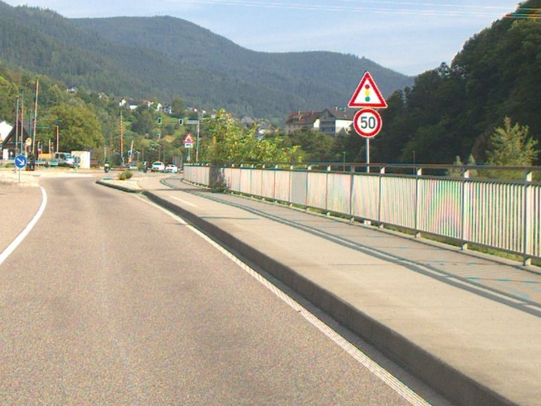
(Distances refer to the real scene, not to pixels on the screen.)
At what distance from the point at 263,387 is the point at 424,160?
469 inches

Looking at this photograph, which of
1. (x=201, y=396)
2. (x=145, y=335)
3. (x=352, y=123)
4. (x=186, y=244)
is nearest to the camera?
(x=201, y=396)

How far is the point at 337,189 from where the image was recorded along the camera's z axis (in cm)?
2534

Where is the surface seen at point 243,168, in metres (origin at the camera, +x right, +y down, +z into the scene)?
(-0.99, -1.18, 40.14)

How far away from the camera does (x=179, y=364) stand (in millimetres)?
8167

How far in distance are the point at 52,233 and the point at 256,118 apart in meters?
26.8

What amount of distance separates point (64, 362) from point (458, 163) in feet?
32.9

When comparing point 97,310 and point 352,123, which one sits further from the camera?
point 352,123

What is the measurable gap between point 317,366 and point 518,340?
1.48 m

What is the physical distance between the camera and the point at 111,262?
15.5 m

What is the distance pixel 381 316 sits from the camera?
959cm

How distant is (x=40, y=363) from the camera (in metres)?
7.95

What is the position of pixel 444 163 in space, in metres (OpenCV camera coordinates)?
(2.72, -0.60, 17.77)

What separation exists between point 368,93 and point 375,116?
0.48m

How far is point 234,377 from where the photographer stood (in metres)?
7.74

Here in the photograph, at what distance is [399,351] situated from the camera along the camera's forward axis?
28.7 feet

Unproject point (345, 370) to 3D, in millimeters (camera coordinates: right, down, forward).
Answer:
(532, 1148, 8120)

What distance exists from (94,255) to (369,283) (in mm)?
5960

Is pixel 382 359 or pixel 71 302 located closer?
pixel 382 359

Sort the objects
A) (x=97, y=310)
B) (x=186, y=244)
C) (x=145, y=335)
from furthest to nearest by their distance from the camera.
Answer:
(x=186, y=244), (x=97, y=310), (x=145, y=335)

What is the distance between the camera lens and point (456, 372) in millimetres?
7560

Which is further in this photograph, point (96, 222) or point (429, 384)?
point (96, 222)

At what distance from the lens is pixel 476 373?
282 inches
